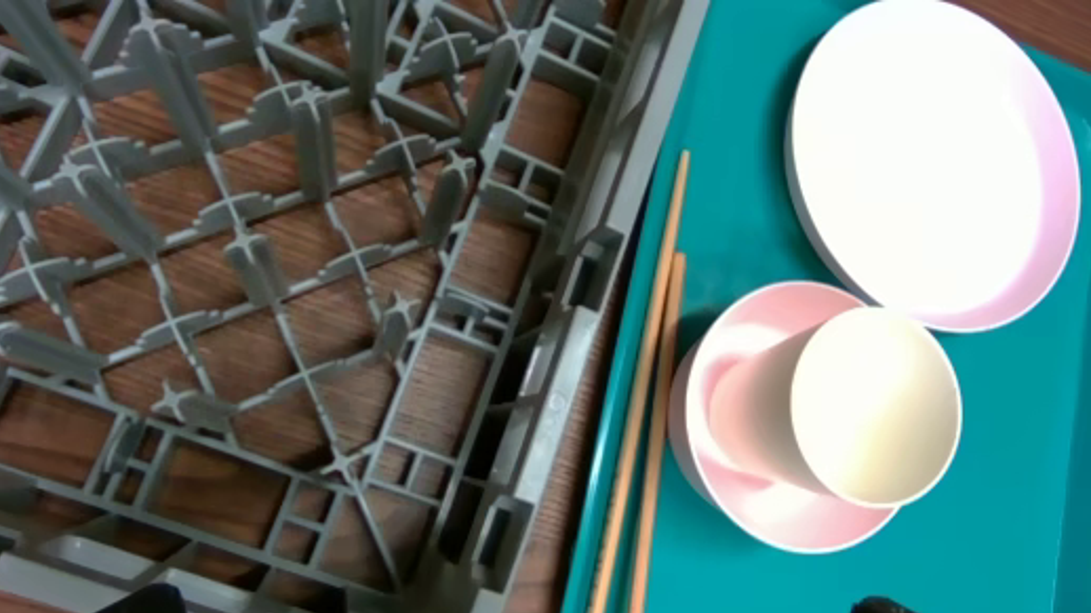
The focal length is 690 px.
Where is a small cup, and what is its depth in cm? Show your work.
Pixel: (835, 413)
Endpoints: (813, 492), (864, 307)
Apparent size = √((864 − 813)² + (492 − 307)²) = 192 px
Physical size ≈ 7.3 cm
Distance = focal length × physical size / apparent size = 690 × 7.3 / 192 = 26.2 cm
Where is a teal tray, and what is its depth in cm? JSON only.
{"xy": [988, 557], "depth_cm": 37.2}
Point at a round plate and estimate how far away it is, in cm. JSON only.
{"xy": [931, 165], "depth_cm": 38.1}
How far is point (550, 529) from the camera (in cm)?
31.7
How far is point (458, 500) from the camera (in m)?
0.294
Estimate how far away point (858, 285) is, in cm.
34.8
